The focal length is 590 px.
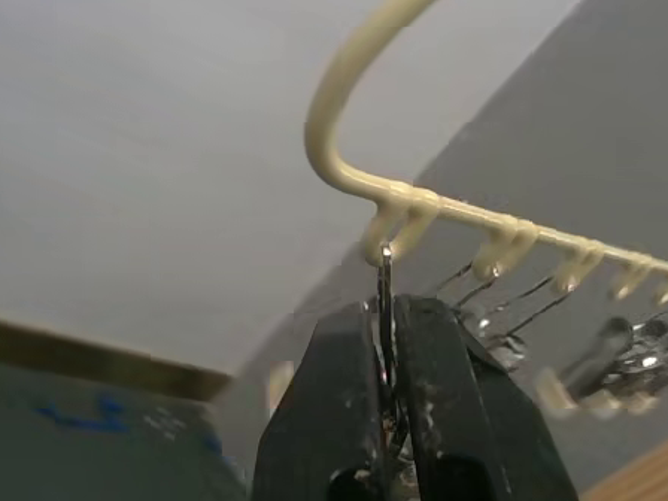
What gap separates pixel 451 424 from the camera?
65mm

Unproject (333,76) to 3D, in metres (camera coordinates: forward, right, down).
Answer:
(0.104, 0.000, -0.030)

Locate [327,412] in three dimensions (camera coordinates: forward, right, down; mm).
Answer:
(70, -1, 20)

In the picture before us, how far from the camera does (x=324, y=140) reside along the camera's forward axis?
110 mm

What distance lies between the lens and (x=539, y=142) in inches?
35.42

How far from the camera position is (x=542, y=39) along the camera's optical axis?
995mm

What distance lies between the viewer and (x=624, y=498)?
0.480m

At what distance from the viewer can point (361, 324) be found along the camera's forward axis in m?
0.091

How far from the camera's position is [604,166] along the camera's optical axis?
0.823 metres

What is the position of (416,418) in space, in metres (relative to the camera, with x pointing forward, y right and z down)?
(0.068, 0.010, 0.020)

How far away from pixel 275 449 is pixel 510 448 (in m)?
0.027

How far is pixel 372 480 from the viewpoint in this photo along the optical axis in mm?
62

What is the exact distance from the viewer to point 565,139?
34.33 inches
